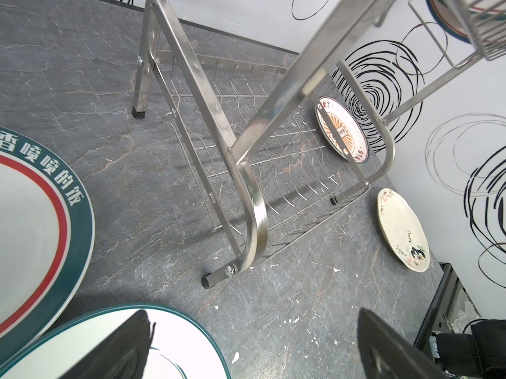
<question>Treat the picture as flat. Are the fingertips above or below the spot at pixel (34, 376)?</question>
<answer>Above.</answer>
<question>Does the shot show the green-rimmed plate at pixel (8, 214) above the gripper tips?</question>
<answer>Yes.</answer>
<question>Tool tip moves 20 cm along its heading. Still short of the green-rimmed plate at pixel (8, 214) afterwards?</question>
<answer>No.</answer>
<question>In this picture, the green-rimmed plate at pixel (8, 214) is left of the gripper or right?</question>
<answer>left</answer>
